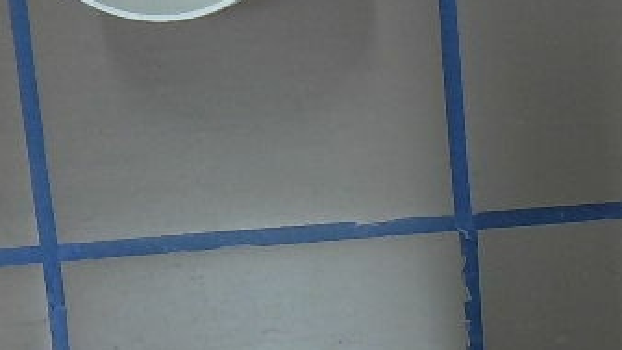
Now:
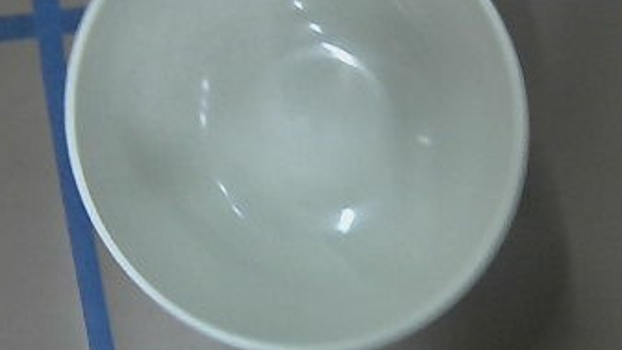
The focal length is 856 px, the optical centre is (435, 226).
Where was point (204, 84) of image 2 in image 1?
out of view
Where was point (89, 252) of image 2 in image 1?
out of view
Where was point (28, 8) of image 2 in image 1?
out of view
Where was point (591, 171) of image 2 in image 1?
out of view
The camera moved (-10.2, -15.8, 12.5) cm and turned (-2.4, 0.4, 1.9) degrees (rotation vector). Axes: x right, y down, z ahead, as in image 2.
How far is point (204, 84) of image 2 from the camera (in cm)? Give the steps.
In image 1: out of view, so can't triangulate
Depth by eye ≈ 34.2 cm
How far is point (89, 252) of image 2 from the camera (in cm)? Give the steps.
In image 1: out of view, so can't triangulate
Depth by eye ≈ 35.3 cm
